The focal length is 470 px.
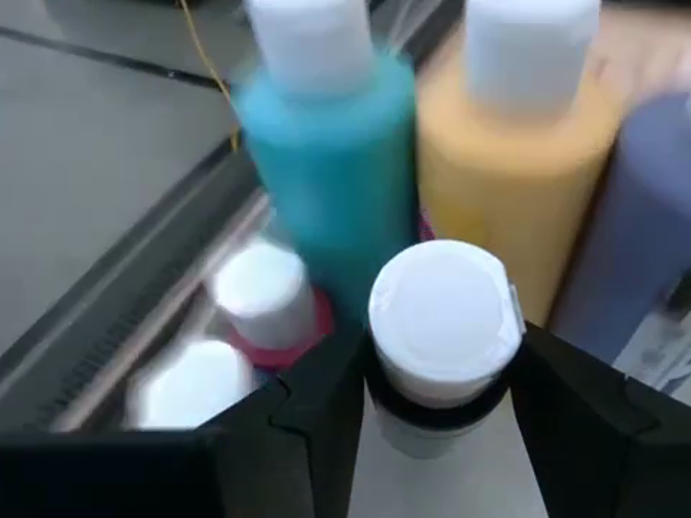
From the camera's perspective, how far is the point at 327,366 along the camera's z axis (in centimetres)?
8.1

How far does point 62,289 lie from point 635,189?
1.547 m

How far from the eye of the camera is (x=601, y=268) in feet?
0.382

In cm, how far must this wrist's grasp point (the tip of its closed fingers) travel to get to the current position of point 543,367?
3.2

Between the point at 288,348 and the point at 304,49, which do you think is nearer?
the point at 304,49

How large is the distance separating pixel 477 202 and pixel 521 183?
0.039 ft

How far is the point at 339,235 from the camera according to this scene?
0.436 feet

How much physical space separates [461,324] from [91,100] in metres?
2.266

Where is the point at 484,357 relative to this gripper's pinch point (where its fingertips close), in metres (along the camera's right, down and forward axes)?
(0.002, -0.003, -0.031)

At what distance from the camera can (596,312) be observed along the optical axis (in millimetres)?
127

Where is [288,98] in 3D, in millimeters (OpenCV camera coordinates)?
(-13, -37, 109)

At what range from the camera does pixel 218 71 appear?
2.022 m

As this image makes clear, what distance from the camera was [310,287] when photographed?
0.144 meters

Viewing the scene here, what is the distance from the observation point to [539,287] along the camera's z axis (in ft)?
0.437

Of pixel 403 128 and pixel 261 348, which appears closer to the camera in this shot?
pixel 403 128

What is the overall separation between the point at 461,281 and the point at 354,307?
78 mm

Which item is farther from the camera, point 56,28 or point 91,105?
point 56,28

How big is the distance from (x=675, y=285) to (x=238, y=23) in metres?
2.509

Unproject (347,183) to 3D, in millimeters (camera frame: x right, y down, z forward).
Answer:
(1, -19, 118)

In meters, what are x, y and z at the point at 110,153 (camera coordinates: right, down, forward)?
(-0.832, -0.377, 1.753)

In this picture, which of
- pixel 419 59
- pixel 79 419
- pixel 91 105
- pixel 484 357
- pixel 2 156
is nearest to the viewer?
pixel 484 357

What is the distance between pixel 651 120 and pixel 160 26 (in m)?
2.654

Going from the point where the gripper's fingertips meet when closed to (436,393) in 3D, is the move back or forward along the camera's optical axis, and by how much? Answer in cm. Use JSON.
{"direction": "back", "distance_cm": 2.6}

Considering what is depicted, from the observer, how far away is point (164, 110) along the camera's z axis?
1885 millimetres

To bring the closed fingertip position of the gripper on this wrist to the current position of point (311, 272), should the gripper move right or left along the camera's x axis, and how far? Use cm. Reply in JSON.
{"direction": "left", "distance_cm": 3.2}

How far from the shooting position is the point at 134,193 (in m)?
1.599

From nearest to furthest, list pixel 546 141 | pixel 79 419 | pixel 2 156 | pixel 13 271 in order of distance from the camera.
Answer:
pixel 546 141 < pixel 79 419 < pixel 13 271 < pixel 2 156
